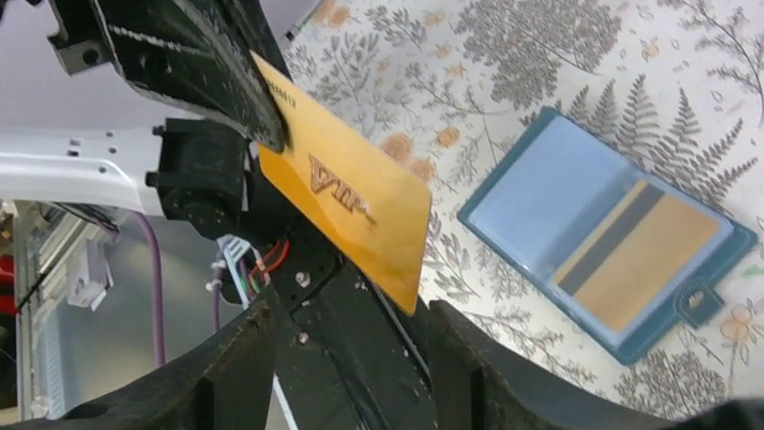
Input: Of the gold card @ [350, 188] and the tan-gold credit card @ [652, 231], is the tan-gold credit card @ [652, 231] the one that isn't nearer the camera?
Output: Yes
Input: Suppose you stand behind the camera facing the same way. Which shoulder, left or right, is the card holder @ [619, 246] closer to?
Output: Right
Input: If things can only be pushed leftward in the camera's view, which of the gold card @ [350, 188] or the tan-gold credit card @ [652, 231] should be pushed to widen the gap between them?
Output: The gold card
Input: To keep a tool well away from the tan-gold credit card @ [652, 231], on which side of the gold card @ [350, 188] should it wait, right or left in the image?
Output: Left
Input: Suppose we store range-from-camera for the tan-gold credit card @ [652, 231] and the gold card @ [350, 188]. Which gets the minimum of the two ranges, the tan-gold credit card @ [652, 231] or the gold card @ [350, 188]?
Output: The gold card
